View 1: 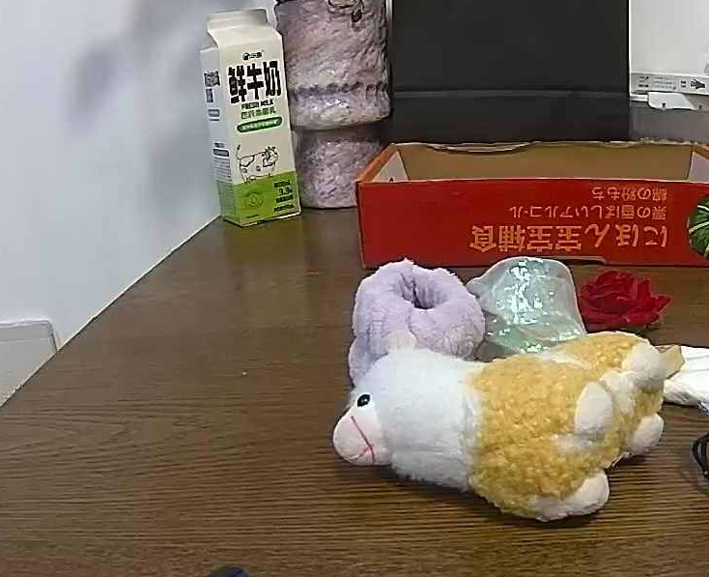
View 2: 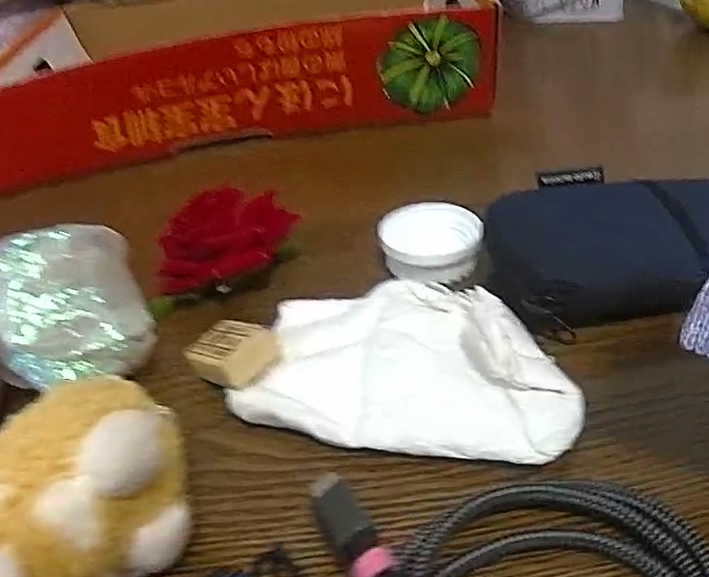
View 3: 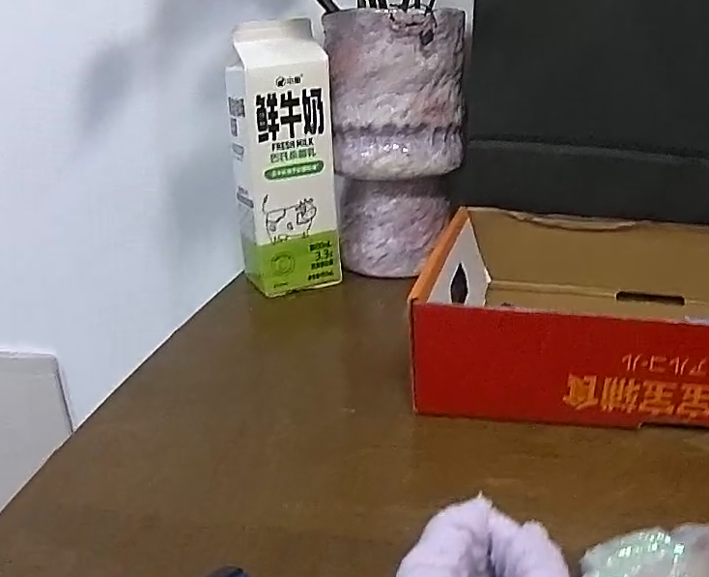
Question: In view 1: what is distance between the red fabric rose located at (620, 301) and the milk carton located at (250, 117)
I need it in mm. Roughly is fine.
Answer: Looks like 486 mm.

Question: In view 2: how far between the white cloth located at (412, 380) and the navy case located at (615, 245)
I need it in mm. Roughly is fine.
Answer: ~92 mm

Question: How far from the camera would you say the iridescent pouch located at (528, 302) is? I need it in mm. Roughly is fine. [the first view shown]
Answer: It's about 350 mm away.

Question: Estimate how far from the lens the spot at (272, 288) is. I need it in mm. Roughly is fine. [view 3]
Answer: Somewhere near 625 mm.

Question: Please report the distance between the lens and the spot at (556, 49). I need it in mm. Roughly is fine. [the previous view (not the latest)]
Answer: Roughly 533 mm.

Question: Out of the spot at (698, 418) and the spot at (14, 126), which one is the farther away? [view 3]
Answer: Probably the spot at (14, 126).

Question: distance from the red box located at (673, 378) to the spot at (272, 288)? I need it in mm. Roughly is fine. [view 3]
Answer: About 360 mm.

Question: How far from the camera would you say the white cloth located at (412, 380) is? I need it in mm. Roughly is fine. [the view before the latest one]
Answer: Roughly 226 mm.

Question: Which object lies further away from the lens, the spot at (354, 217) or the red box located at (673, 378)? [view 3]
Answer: It's the spot at (354, 217).

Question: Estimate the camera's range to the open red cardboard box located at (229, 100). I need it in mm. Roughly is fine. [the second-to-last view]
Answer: It's roughly 403 mm from the lens.

